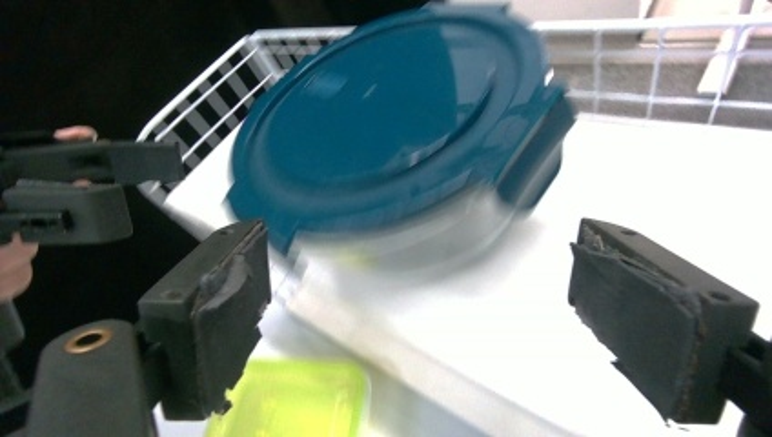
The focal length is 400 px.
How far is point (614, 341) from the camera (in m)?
0.084
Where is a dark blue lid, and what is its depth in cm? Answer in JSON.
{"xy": [397, 121], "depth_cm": 16.2}
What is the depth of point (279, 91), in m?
0.211
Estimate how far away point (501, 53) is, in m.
0.167
